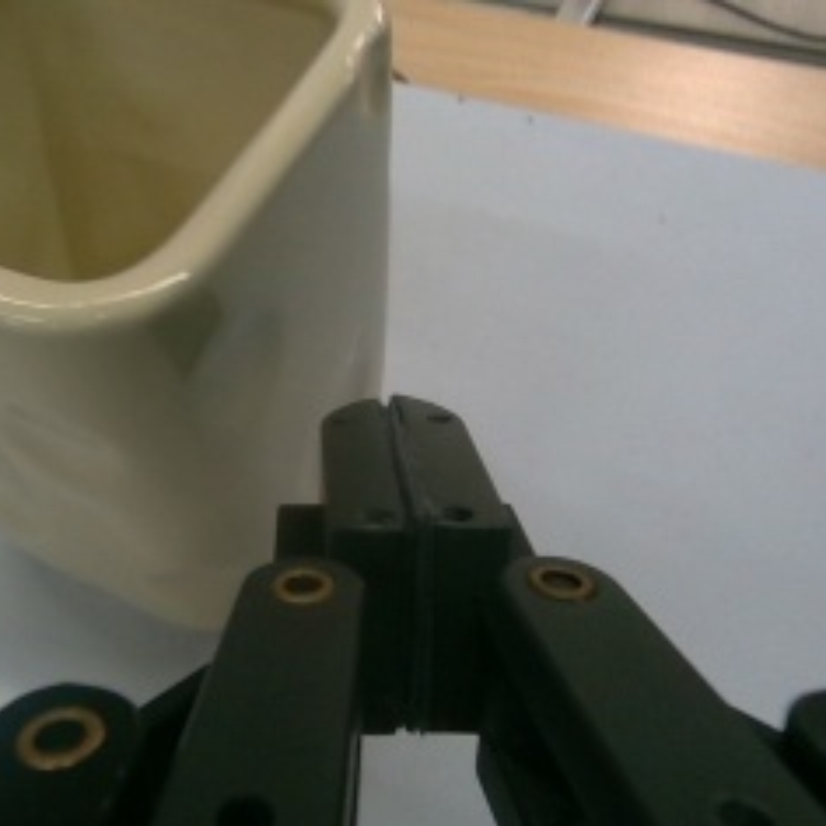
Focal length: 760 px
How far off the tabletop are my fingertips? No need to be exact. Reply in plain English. The tips are 7 centimetres up.
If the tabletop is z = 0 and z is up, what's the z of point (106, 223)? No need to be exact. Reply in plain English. Its height is 5 centimetres.
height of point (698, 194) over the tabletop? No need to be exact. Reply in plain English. Its height is 0 centimetres.
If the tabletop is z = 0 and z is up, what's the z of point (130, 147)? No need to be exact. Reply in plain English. It's 7 centimetres up.
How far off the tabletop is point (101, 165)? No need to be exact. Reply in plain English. Its height is 6 centimetres.
